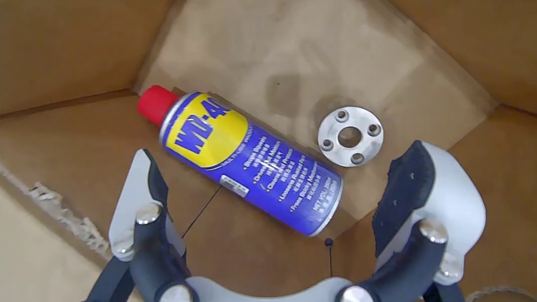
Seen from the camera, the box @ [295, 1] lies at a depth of 20.6 cm.
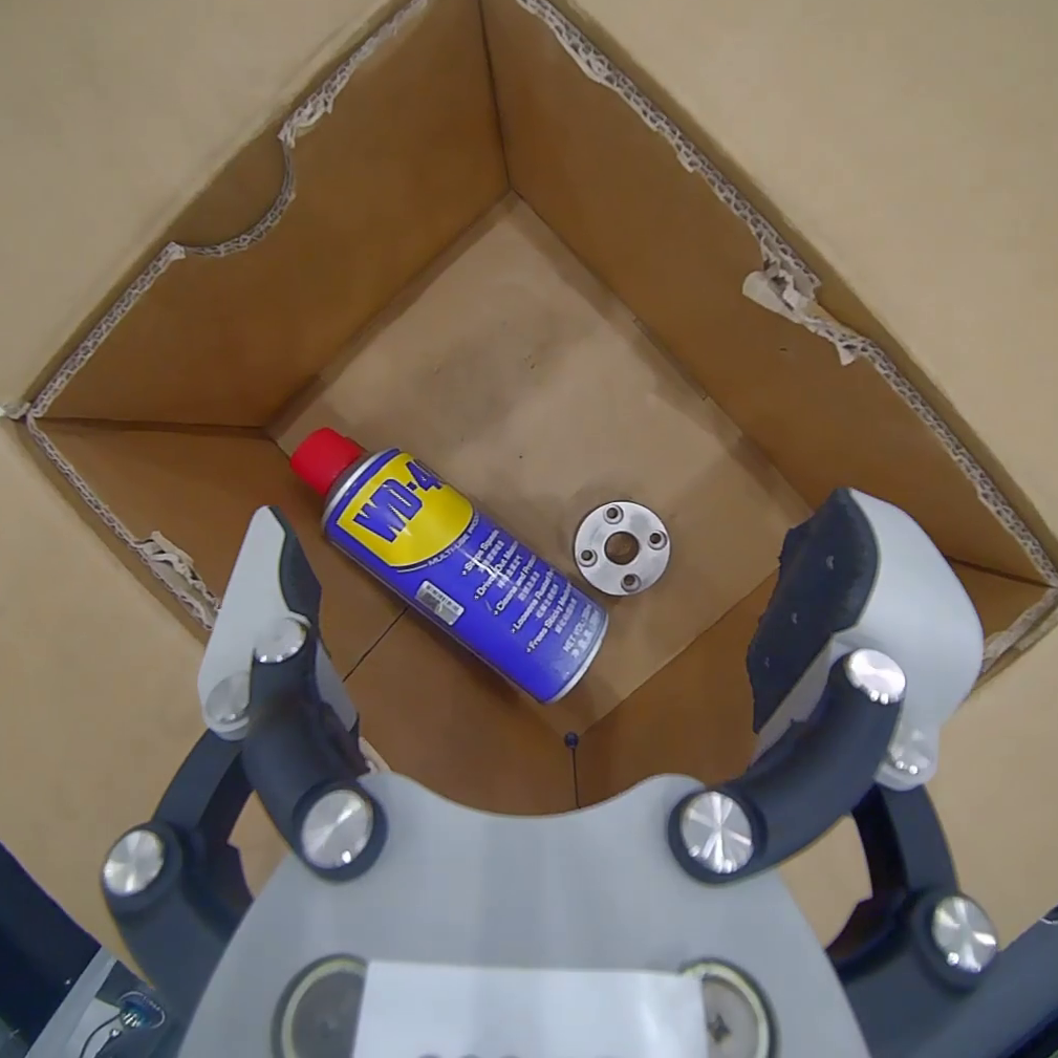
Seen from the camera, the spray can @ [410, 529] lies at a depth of 25.5 cm.
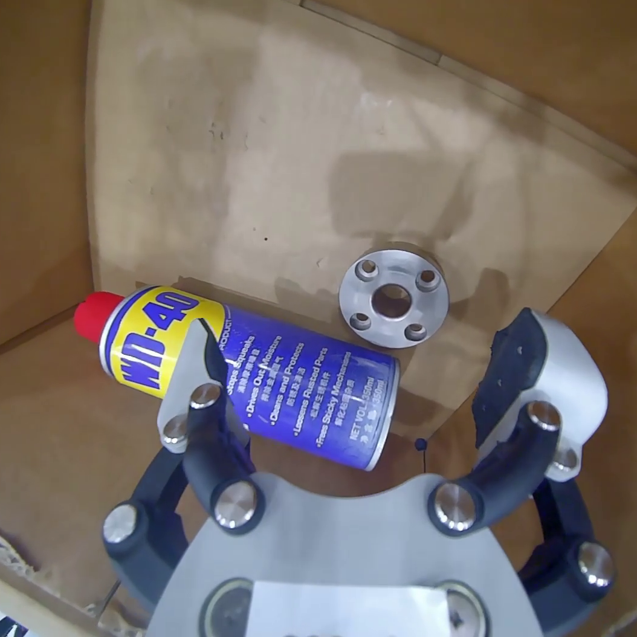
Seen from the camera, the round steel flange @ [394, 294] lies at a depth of 15.4 cm.
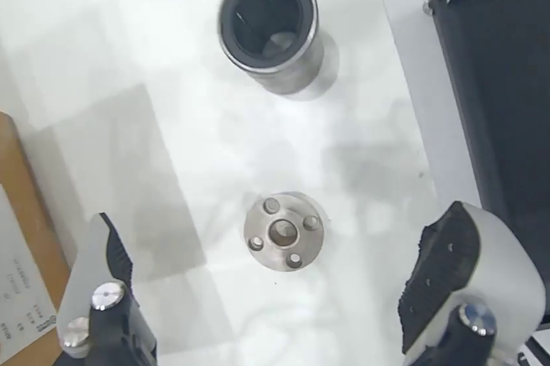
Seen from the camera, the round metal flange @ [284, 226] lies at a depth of 21.9 cm.
